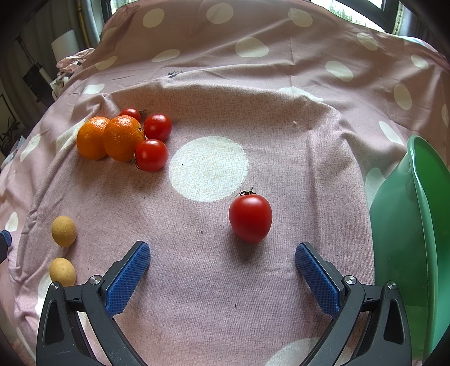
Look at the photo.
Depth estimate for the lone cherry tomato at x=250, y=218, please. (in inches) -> 3.9in
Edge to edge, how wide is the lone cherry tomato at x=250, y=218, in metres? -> 0.029m
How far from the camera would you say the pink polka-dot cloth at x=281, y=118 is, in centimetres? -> 15.5cm
